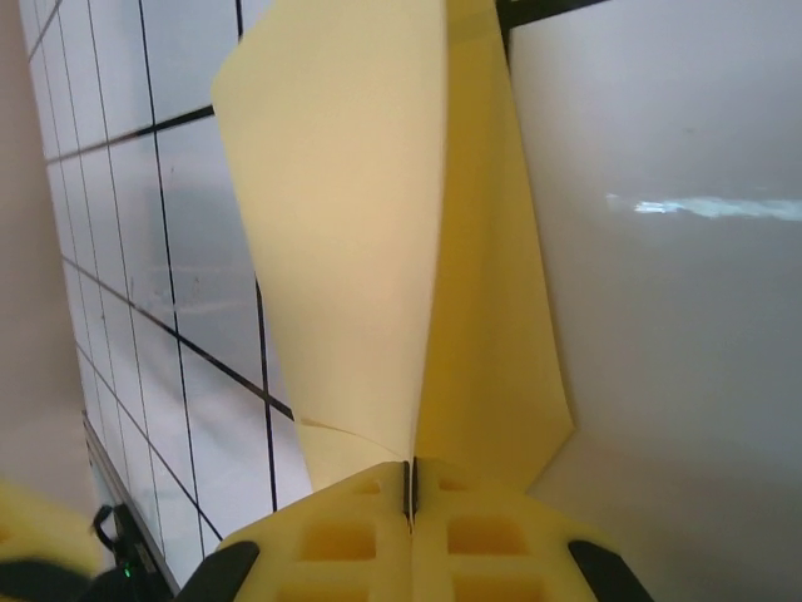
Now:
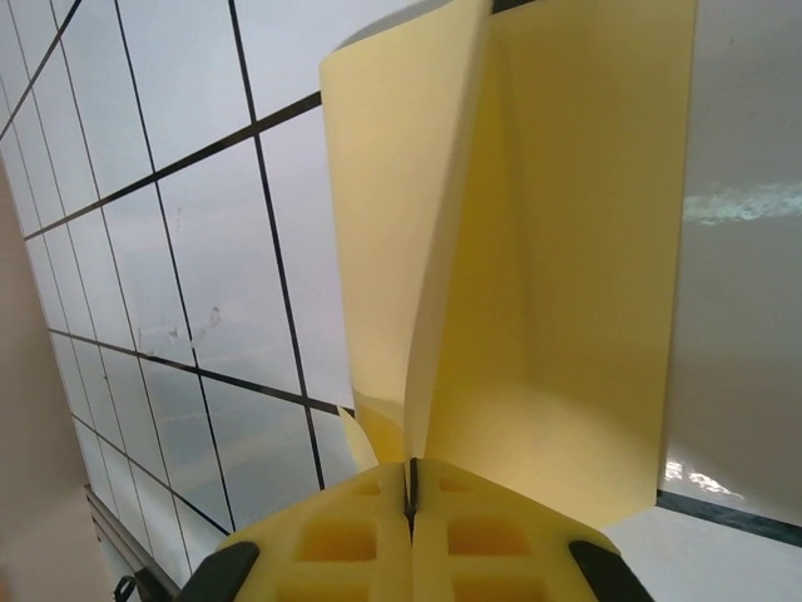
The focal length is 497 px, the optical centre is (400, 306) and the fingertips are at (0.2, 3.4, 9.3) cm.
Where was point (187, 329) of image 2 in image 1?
[171, 292]
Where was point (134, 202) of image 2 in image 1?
[136, 151]
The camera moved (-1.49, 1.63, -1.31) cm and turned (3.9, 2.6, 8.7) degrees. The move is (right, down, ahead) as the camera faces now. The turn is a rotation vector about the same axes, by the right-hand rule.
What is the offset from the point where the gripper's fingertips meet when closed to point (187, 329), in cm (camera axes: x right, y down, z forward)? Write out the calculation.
Match in image 1: (171, 292)
Lens distortion: small
With the camera's turn undone = (171, 292) rotated by (-3.9, -2.6, -8.7) degrees = (146, 363)
Disparity in x = 146 − 187 = -41 px
Pixels from centre = 146 − 400 = -254 px
Depth = (focal length × move right − pixels from centre × move ahead) / disparity = (497 × (-1.49) − (-254) × (-1.31)) / (-41) = (-740.53 − 332.74) / (-41) = -1073.27 / (-41) = 26.2 cm
Right of the camera = (x − centre x) × depth / focal length = (187 − 400) × 26.2 / 497 = -11.2 cm
Down from the camera = (y − centre y) × depth / focal length = (329 − 306) × 26.2 / 497 = 1.2 cm
Offset = (right, down, depth) − fingertips = (-11.2, 1.2, 26.2) − (0.2, 3.4, 9.3) = (-11.4, -2.2, 16.9) cm
Is that point where the fingertips would close? no
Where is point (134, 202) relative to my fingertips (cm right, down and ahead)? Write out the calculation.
Match in image 1: (136, 151)
Lens distortion: small
With the camera's turn undone = (136, 151) rotated by (-3.9, -2.6, -8.7) degrees = (93, 227)
Disparity in x = 93 − 134 = -41 px
Pixels from centre = 93 − 400 = -307 px
Depth = (focal length × move right − pixels from centre × move ahead) / disparity = (497 × (-1.49) − (-307) × (-1.31)) / (-41) = (-740.53 − 402.17) / (-41) = -1142.7 / (-41) = 27.9 cm
Right of the camera = (x − centre x) × depth / focal length = (134 − 400) × 27.9 / 497 = -14.9 cm
Down from the camera = (y − centre y) × depth / focal length = (202 − 306) × 27.9 / 497 = -5.8 cm
Offset = (right, down, depth) − fingertips = (-14.9, -5.8, 27.9) − (0.2, 3.4, 9.3) = (-15.1, -9.2, 18.6) cm
Is that point where the fingertips would close? no
